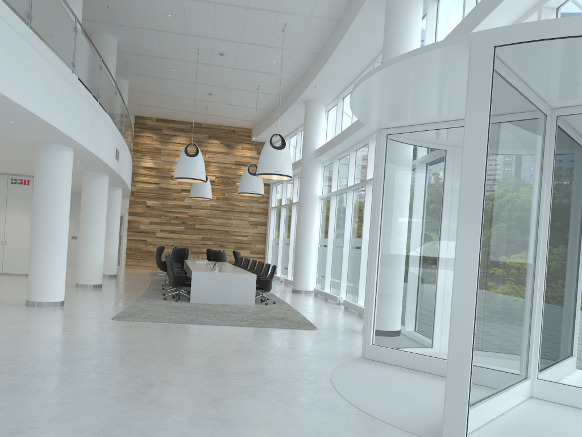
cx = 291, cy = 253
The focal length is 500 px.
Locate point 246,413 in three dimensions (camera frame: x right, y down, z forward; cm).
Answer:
(-38, 137, 433)

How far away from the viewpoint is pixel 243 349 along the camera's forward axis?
6927mm

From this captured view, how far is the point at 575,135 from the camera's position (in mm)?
3516

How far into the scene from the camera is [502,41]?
3.73m

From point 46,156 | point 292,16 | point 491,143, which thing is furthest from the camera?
point 292,16

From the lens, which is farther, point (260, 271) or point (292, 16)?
point (260, 271)

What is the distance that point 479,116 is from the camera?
382 cm

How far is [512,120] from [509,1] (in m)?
2.66

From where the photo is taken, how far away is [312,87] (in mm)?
14805

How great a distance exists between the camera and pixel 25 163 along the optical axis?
12676 mm

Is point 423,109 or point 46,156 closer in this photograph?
point 423,109

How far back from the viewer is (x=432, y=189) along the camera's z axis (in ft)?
20.8

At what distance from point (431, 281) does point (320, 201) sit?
10.9 m

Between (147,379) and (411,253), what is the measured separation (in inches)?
140

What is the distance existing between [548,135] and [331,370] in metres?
3.60

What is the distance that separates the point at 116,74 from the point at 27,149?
713 centimetres

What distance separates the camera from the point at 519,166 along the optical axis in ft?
12.0

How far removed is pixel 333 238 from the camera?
1539cm

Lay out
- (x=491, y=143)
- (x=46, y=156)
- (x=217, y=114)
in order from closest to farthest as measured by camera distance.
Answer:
(x=491, y=143) → (x=46, y=156) → (x=217, y=114)

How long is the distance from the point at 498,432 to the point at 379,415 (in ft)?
3.58

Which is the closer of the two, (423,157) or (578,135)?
(578,135)

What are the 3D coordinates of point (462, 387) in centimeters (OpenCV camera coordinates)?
(130, 102, 383)

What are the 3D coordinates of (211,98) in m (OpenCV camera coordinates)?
(-2.93, -5.70, 18.52)
